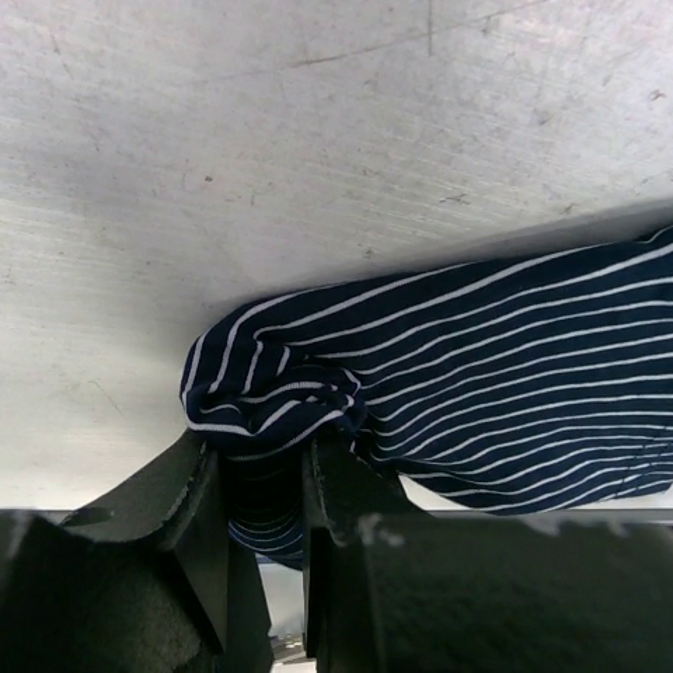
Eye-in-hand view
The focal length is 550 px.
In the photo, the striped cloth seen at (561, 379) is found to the right of the gripper.
